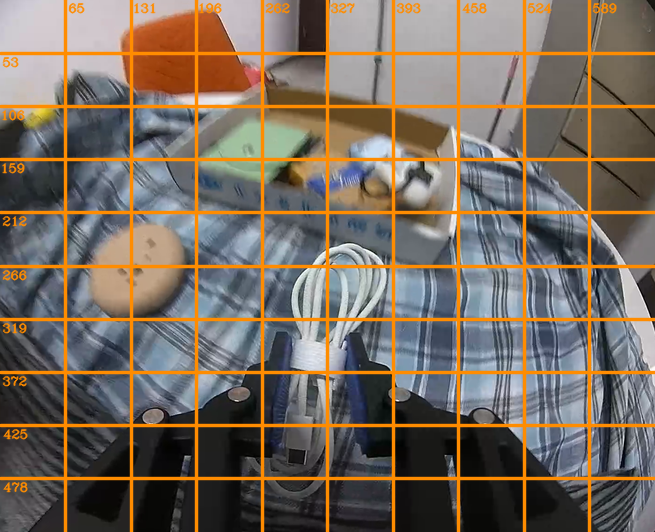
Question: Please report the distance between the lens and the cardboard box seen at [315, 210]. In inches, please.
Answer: 7.7

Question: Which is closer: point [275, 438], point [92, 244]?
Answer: point [275, 438]

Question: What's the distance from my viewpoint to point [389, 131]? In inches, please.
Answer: 12.1

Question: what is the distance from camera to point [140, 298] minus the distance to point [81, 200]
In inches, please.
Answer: -1.8

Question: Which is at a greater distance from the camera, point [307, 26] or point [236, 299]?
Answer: point [307, 26]

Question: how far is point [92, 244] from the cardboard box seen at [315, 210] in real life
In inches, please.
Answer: 7.7

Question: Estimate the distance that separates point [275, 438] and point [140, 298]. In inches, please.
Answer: 5.5

